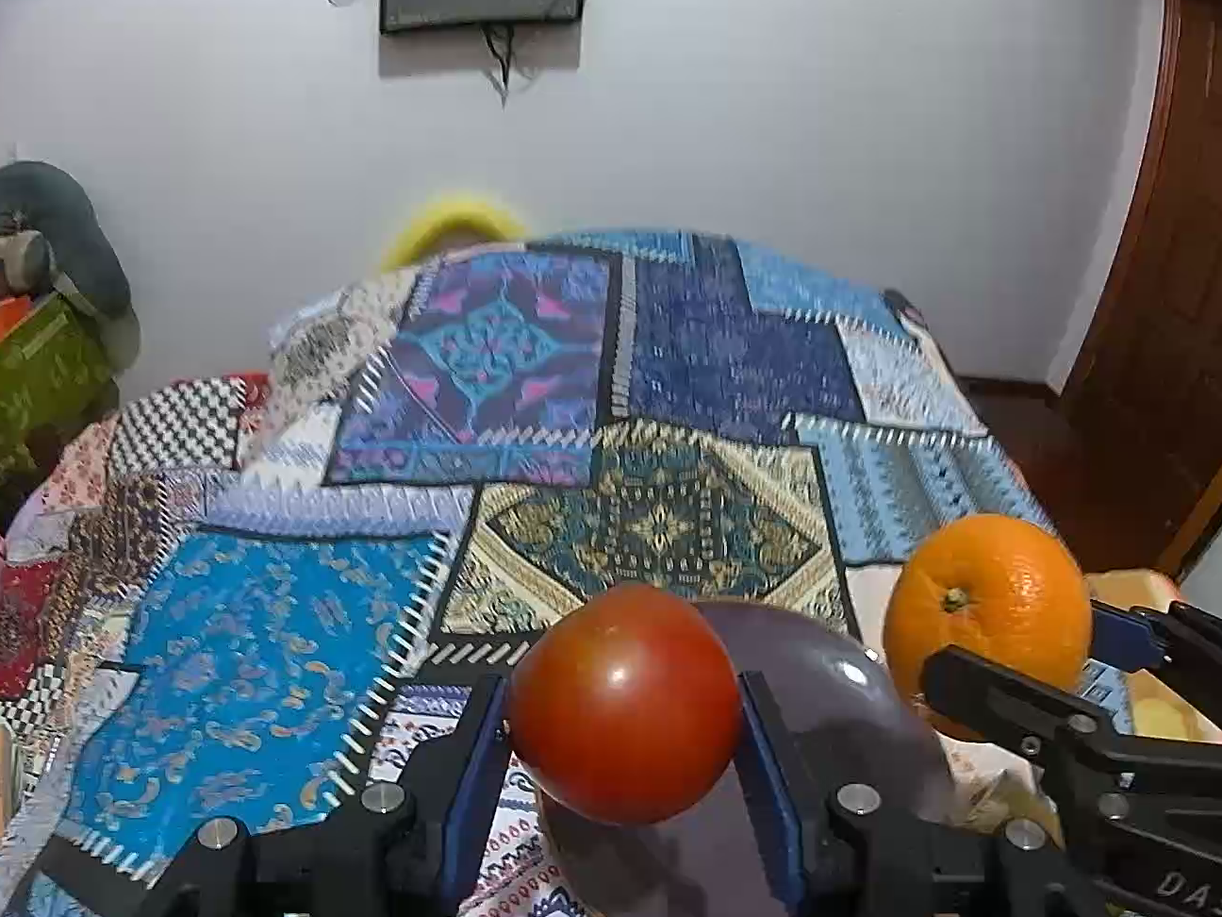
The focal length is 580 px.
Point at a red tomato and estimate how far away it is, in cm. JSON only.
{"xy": [624, 712], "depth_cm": 9.5}
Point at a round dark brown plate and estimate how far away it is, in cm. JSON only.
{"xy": [682, 891], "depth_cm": 19.3}
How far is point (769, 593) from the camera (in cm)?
32.5
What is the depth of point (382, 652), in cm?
28.4
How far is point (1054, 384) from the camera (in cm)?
175.2
